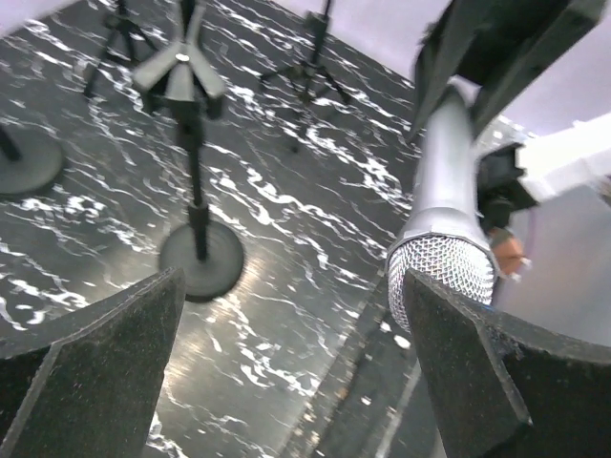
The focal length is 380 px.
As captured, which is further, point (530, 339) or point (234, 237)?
point (234, 237)

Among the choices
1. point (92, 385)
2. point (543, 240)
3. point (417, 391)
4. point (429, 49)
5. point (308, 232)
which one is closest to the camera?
point (92, 385)

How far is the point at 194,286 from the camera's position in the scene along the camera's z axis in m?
0.454

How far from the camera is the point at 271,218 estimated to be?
532mm

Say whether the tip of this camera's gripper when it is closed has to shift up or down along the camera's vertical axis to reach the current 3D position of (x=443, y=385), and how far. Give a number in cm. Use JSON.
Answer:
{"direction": "down", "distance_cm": 2.8}

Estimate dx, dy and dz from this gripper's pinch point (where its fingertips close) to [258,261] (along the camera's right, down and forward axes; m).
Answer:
(-0.051, 0.021, 0.348)

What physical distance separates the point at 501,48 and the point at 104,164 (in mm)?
491

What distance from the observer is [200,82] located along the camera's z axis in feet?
0.698

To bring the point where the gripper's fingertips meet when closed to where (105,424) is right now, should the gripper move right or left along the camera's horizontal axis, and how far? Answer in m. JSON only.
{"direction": "left", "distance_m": 0.044}

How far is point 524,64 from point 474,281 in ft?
0.570

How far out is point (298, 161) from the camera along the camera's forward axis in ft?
1.930

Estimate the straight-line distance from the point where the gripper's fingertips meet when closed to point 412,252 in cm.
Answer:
5.4

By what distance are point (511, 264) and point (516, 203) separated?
0.463ft

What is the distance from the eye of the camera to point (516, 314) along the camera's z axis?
1.768 feet

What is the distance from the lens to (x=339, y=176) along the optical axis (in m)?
0.591

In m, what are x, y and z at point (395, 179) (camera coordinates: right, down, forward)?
(0.159, -0.085, 0.611)

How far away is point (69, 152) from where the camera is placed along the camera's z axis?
518 millimetres

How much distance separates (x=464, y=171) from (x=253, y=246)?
1.106ft

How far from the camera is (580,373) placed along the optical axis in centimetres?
5.9

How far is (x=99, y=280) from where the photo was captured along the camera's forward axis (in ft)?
1.467

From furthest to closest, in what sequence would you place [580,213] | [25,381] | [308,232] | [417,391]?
[580,213]
[308,232]
[417,391]
[25,381]

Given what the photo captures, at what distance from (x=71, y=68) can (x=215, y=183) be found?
312 mm

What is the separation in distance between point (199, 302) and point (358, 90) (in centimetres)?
48.3

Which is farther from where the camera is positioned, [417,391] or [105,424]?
[417,391]

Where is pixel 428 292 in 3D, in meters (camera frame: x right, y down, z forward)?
(0.043, 0.020, 0.124)

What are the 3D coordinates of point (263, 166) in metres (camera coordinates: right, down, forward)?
(-0.053, -0.100, 0.572)

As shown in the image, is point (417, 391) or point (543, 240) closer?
point (417, 391)
